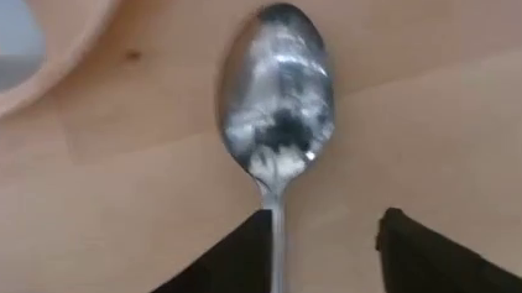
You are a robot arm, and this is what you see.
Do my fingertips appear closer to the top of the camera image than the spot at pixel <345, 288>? Yes
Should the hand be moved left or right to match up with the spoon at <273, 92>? Left
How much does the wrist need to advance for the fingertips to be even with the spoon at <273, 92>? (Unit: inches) 1.1 inches
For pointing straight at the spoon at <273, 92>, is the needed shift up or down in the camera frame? Up
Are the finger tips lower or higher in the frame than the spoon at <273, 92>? Lower
